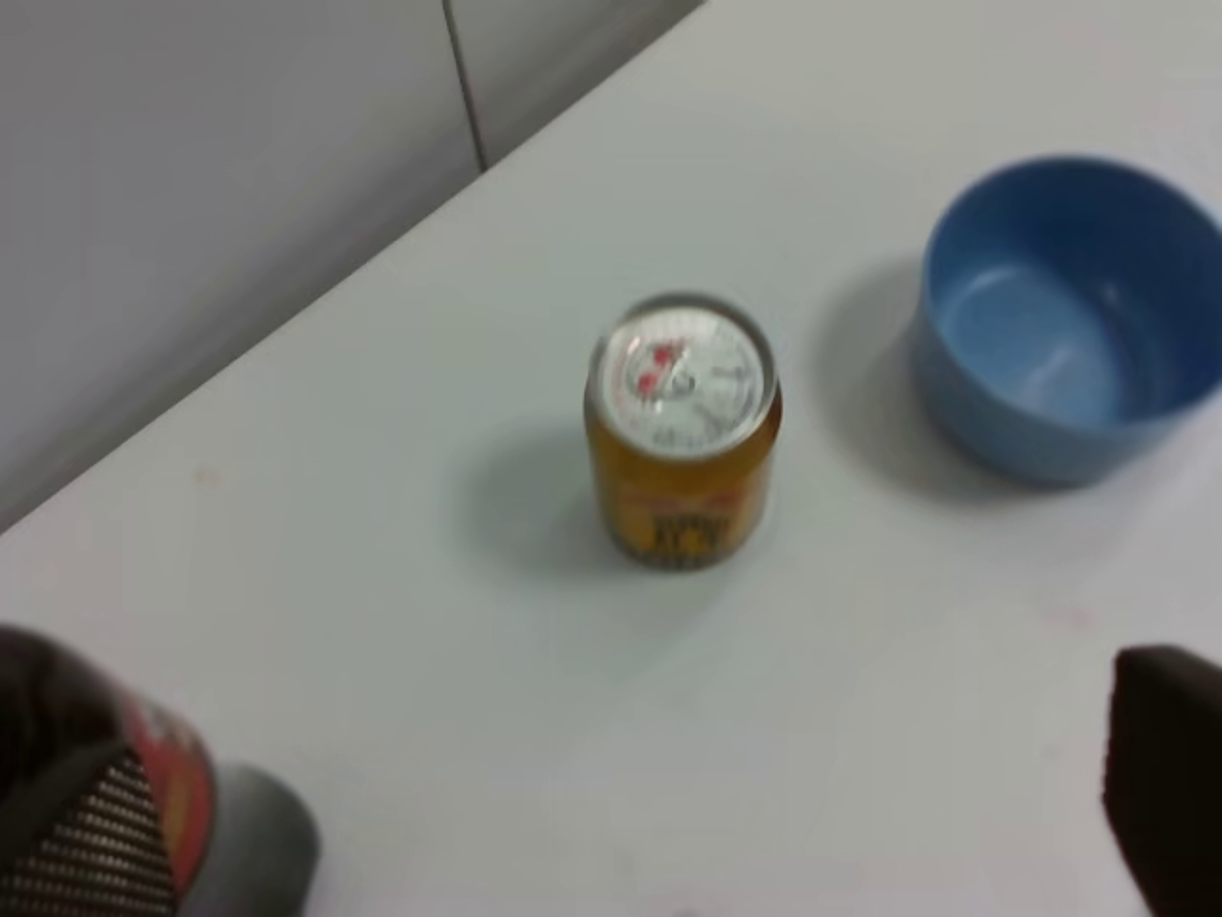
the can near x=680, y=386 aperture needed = 60 mm
